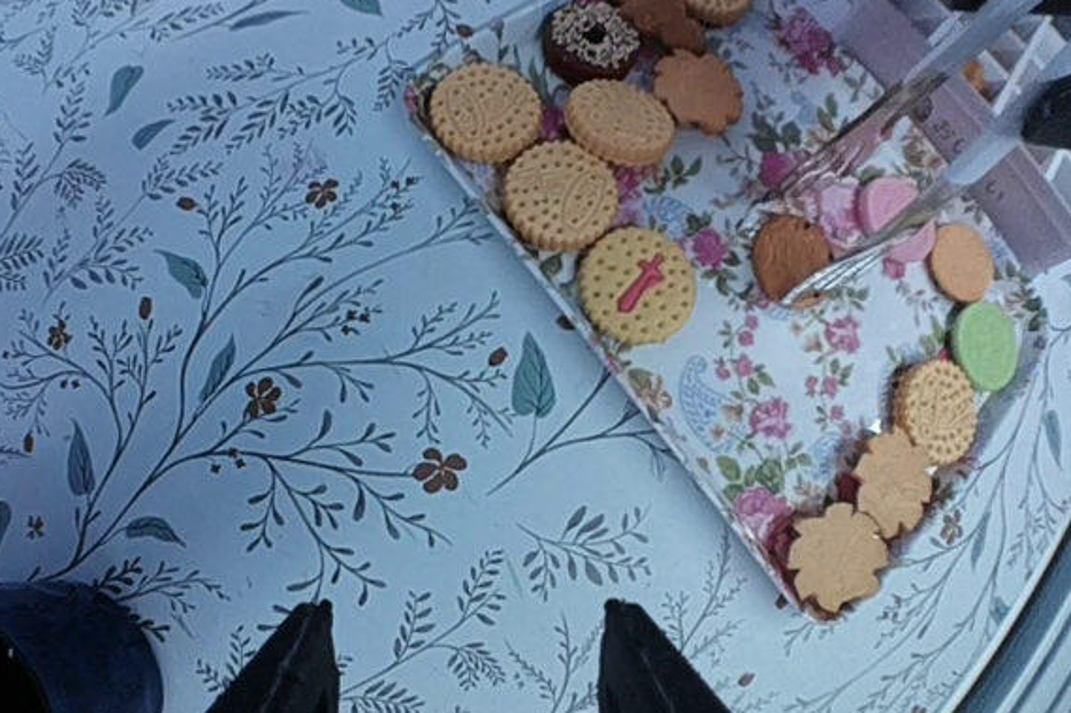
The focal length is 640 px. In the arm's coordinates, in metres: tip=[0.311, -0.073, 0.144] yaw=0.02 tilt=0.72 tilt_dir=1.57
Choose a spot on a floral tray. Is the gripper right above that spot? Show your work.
Floral tray: at (755, 375)
Spot straight below the gripper: (466, 548)
Offset right in the image ≈ 0.119 m
Offset up in the image ≈ 0.065 m
Image right, in the arm's axes = (cos(yaw), sin(yaw)) = (cos(0.02), sin(0.02)) = (1.000, 0.020)
Image up, in the arm's axes = (-sin(yaw), cos(yaw)) = (-0.020, 1.000)
Move = offset right × image right + offset up × image up = 0.119 × (1.000, 0.020) + 0.065 × (-0.020, 1.000) = (0.118, 0.067) m
Target = tip + move = (0.311, -0.073) + (0.118, 0.067) = (0.429, -0.006) m
Distance to move = √(0.118² + 0.067²) = 0.136 m
Lined up (within 0.02 m)? 0.136 ≥ 0.02, so no
